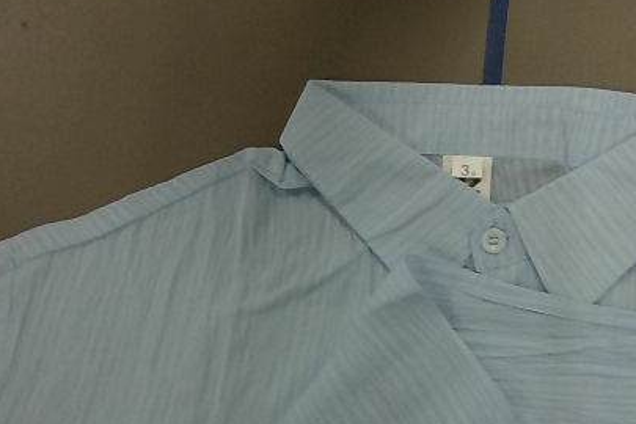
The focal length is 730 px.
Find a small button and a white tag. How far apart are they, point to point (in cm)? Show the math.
Small button: pixel (493, 239), depth ≈ 35.3 cm
White tag: pixel (470, 168), depth ≈ 36.5 cm
Difference in the image plane ≈ 3.7 cm
Depth difference = 36.5 - 35.3 = 1.2 cm
Total distance = sqrt(difference in the image plane^2 + depth difference^2) = sqrt(3.7^2 + 1.2^2) = 3.9 cm
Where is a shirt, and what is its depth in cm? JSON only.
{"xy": [120, 357], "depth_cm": 35.9}
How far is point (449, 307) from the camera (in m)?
0.345
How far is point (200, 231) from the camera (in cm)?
37.3
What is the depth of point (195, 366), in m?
0.353
